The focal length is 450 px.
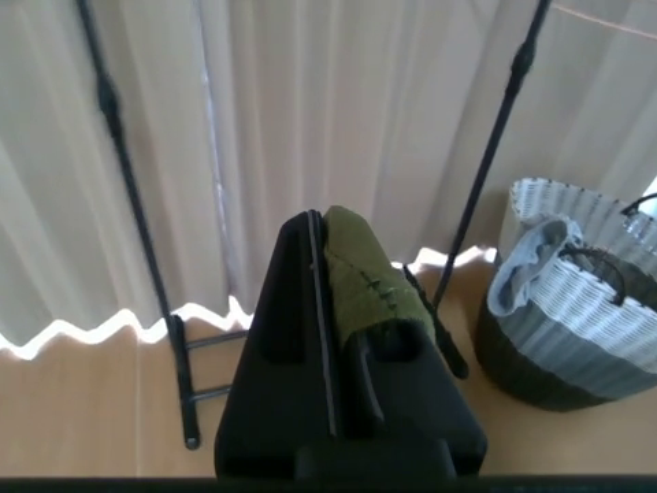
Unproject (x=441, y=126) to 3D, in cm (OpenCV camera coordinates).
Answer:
(27.0, -29.2, 111.8)

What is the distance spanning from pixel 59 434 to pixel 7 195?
605 millimetres

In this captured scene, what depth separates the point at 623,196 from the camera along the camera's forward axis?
4.928 ft

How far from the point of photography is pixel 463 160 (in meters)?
1.22

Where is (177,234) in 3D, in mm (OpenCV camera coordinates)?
(-391, -31, 1122)

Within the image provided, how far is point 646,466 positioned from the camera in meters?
1.14

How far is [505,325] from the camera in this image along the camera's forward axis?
113.6 cm

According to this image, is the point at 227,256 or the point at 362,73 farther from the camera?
the point at 227,256

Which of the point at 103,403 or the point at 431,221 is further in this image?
the point at 431,221

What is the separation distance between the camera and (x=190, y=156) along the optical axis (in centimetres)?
93.9

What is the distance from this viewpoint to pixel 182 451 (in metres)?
1.06

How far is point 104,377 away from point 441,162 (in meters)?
1.07

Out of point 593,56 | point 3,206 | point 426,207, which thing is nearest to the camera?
point 3,206

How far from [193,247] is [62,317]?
451mm

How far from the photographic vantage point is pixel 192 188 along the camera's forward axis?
1002 mm

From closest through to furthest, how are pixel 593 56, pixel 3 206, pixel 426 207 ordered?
pixel 3 206 < pixel 593 56 < pixel 426 207

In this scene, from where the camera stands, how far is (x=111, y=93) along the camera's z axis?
0.62 m

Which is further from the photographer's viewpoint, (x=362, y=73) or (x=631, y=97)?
(x=631, y=97)

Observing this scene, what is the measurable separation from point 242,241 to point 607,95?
0.99 metres

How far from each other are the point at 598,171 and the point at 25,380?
1.73 m

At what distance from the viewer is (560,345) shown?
1.03 meters

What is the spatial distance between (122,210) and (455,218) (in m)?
0.93

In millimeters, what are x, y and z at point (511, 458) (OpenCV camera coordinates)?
(436, 510, 1119)
